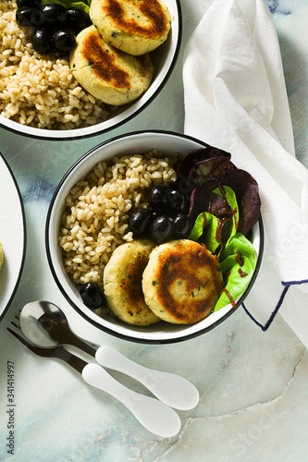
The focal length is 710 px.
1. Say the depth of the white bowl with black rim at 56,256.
approximately 51.3 centimetres
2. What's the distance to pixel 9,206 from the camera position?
approximately 54.6 centimetres
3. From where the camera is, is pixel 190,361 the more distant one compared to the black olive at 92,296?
yes
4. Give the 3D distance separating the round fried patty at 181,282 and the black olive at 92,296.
approximately 6.6 centimetres
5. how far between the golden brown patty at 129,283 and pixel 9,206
approximately 11.3 centimetres
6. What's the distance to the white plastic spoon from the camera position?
approximately 55.5 centimetres
